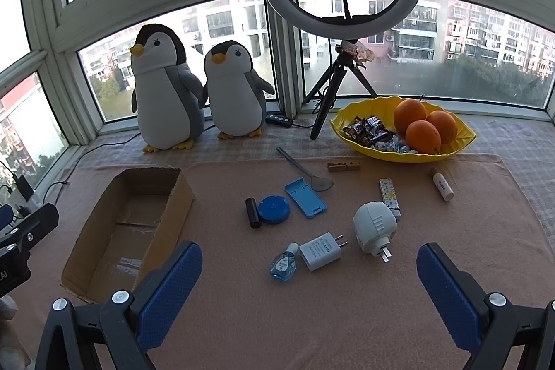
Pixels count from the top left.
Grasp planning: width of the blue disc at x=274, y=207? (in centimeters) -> 5 cm
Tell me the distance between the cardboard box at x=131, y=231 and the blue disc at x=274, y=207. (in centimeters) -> 27 cm
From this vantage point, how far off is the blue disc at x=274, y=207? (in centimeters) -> 40 cm
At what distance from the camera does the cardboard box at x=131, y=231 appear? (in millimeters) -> 372 mm
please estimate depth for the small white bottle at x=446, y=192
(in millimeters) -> 386 mm
